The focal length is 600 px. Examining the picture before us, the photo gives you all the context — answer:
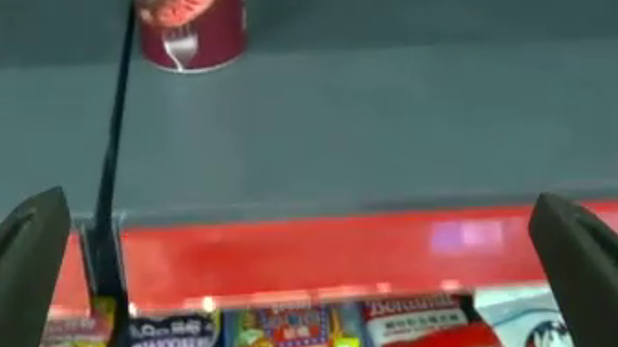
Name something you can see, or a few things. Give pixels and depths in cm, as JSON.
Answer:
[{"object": "red shelf lip", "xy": [406, 247], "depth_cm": 27.9}]

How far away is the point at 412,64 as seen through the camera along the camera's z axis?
37.6 centimetres

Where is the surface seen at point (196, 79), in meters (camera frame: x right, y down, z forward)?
(-0.066, -0.054, 0.355)

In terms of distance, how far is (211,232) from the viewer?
0.873 ft

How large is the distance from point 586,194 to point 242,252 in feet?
0.538

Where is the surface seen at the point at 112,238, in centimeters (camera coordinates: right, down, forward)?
(-9.0, 3.0, 26.7)

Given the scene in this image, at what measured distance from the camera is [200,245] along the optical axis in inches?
10.49

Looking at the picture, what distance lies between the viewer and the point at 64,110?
0.328 metres

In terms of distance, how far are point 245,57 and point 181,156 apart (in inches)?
4.03

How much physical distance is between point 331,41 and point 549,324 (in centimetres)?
44.2

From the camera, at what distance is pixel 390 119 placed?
0.330 meters

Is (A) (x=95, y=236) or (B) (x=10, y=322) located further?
(A) (x=95, y=236)

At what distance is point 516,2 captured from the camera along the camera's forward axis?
447 mm

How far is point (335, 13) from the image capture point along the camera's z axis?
16.76 inches

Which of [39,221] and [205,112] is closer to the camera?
[39,221]

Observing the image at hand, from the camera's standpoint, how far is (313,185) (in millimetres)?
284

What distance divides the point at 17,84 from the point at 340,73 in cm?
19.1
